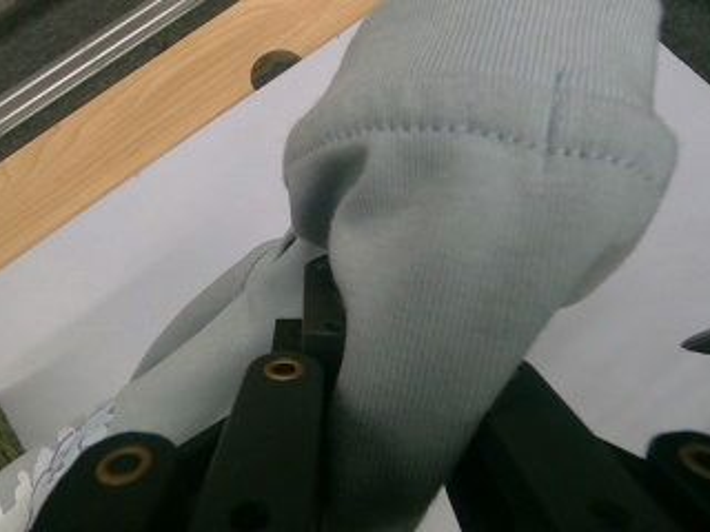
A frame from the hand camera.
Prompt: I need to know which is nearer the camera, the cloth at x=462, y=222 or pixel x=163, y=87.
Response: cloth at x=462, y=222

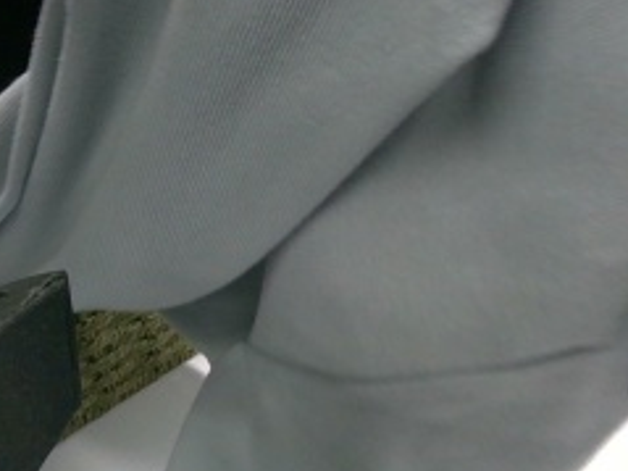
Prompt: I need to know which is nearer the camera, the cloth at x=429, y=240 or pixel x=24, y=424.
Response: pixel x=24, y=424

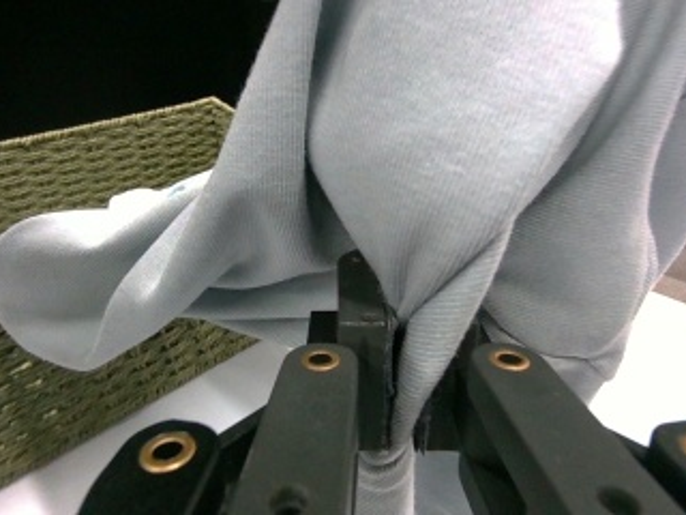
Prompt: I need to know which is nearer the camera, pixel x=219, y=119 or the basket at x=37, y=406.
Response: basket at x=37, y=406

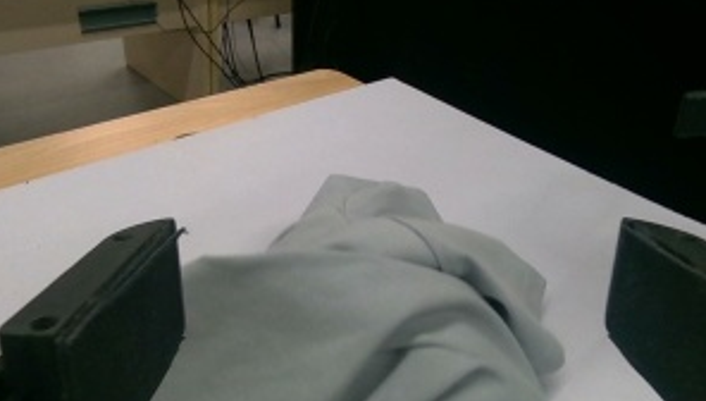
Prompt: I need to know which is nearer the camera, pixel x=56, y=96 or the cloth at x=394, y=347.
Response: cloth at x=394, y=347

